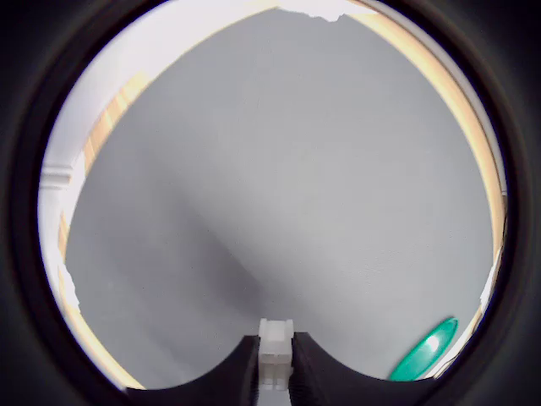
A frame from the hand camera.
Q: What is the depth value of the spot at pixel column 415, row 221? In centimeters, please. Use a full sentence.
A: The estimated depth of the spot at pixel column 415, row 221 from the camera is 10.4 cm.
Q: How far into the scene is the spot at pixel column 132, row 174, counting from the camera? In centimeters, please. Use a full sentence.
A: Relative to the camera, the spot at pixel column 132, row 174 sits at a depth of 10.7 cm.
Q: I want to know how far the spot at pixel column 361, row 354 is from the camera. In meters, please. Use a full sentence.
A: The distance between the lens and the spot at pixel column 361, row 354 is 0.106 m.
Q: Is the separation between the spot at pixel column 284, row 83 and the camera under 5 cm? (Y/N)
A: N
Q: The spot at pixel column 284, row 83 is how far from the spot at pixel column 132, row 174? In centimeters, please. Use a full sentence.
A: The spot at pixel column 284, row 83 lies at a distance from the spot at pixel column 132, row 174 of about 9.4 cm.
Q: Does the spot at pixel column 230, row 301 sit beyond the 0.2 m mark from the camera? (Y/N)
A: N
